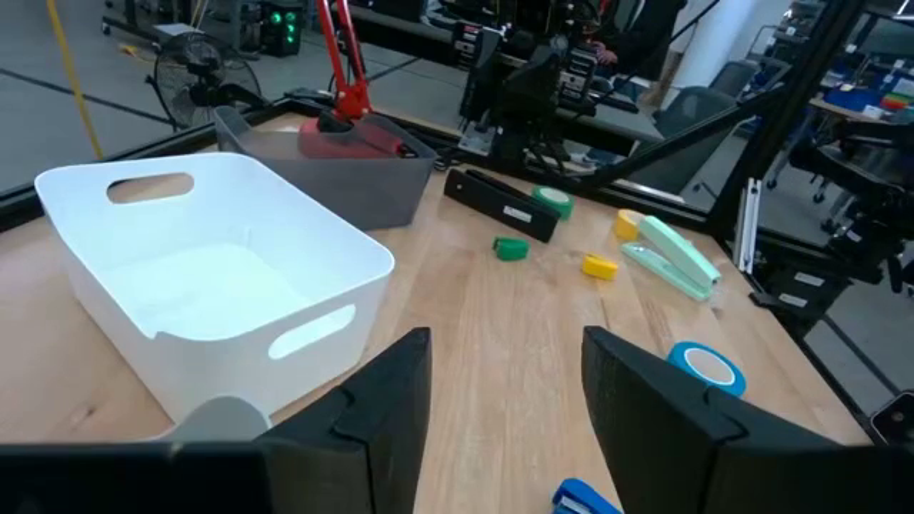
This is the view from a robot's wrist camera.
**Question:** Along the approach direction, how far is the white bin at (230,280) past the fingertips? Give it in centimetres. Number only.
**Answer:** 24.2

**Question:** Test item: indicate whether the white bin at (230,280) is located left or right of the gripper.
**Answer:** left

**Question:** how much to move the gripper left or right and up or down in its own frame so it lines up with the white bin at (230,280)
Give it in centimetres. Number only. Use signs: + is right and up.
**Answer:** [-19.4, -8.3]

